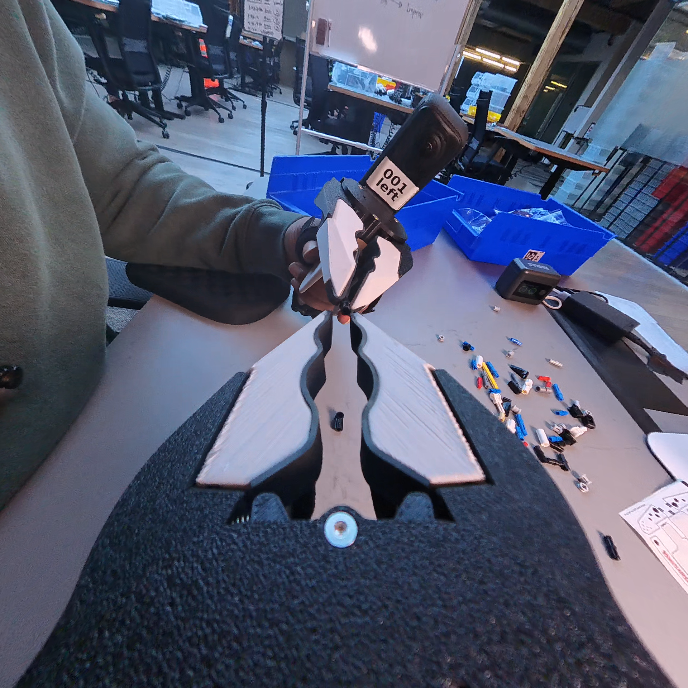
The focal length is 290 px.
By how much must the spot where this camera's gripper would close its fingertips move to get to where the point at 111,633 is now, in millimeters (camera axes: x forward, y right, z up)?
(-112, -33, -55)

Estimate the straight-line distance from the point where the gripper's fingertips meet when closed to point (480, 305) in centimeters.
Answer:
38.6

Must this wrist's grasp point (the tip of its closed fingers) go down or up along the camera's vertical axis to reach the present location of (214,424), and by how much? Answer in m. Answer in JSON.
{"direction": "down", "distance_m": 0.036}

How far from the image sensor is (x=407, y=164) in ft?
0.770

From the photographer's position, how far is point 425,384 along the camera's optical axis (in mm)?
91

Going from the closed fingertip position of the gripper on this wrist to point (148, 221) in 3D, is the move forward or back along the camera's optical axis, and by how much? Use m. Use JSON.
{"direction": "forward", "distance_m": 0.158}

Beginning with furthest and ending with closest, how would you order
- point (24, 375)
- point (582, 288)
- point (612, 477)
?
point (582, 288) > point (612, 477) > point (24, 375)

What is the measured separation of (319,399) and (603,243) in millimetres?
683

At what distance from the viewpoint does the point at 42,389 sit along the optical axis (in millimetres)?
189

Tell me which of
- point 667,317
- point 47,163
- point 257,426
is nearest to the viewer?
point 257,426

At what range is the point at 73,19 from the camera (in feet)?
7.703

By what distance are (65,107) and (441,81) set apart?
97.53 inches

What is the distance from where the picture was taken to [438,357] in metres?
0.352

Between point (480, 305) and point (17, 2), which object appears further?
point (480, 305)

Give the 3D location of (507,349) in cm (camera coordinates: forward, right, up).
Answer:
(39.6, 22.5, -0.8)

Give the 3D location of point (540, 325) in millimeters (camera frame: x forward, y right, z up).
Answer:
(463, 315, 30)

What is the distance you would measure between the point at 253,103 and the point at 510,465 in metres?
6.644

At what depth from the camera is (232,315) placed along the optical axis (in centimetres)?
31.0

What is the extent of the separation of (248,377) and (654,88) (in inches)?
259.30

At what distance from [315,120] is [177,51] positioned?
7.546 ft

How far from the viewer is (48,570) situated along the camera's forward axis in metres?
0.155

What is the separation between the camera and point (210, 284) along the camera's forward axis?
0.324 m

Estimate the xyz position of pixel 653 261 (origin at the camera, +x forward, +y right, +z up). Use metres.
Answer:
(3.683, 3.948, 1.049)

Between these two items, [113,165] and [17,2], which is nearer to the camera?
[17,2]

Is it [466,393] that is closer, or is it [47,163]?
[466,393]

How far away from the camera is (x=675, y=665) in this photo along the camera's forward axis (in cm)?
18.6

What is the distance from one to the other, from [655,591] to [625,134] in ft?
20.735
